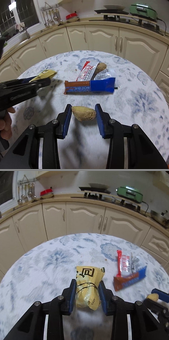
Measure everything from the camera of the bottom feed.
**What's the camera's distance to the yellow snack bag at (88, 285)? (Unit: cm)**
Approx. 10.5 cm

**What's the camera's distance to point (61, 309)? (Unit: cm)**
Approx. 6.0 cm

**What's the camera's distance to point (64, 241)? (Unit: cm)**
Approx. 25.1 cm

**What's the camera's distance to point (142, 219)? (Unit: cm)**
Approx. 41.5 cm

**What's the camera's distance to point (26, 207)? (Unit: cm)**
Approx. 51.8 cm

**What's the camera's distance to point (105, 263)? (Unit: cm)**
Approx. 20.5 cm

